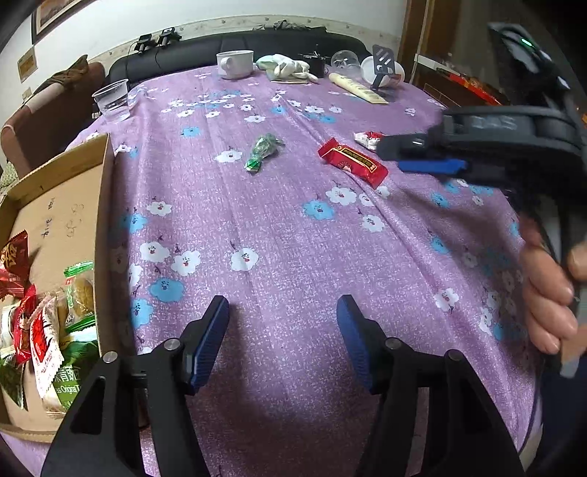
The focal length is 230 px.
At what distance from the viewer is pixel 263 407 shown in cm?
9.2

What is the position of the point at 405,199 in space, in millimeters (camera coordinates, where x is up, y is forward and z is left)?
(39, 190, -118)

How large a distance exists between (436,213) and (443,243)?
0.039 meters

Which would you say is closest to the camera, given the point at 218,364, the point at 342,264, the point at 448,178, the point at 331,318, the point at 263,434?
the point at 263,434

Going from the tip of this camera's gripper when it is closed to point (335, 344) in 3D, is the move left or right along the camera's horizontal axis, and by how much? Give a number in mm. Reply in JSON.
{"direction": "right", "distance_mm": 30}

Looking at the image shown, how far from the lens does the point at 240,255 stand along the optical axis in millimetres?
149

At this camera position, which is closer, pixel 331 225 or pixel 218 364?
pixel 218 364

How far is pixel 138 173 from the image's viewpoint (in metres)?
0.182

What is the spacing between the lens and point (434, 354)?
10.8 cm

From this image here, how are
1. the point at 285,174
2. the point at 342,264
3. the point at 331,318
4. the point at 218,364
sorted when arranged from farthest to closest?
the point at 285,174 → the point at 342,264 → the point at 331,318 → the point at 218,364

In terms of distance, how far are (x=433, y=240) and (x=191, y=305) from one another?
0.193m

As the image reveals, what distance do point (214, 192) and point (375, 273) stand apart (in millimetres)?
141

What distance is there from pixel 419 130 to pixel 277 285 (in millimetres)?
354

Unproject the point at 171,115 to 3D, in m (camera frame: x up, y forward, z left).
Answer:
(0.189, 0.276, 0.167)

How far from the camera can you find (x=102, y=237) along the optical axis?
0.400 ft

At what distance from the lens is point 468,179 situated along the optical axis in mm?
134

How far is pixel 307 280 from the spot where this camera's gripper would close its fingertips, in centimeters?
2.1

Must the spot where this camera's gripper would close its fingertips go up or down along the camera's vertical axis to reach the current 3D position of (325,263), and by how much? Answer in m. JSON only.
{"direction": "up", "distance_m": 0.020}

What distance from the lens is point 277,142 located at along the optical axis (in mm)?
232

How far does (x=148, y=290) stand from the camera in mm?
116

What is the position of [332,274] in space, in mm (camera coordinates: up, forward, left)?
(-22, 144, -33)

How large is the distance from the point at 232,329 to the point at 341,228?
0.348 feet

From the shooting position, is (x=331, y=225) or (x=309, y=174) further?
(x=309, y=174)

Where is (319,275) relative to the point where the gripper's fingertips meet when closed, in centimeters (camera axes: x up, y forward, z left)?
(1.3, 1.2, -2.4)

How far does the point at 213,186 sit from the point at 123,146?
17.9 centimetres

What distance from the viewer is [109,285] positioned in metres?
0.113

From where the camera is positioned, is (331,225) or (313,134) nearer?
(331,225)
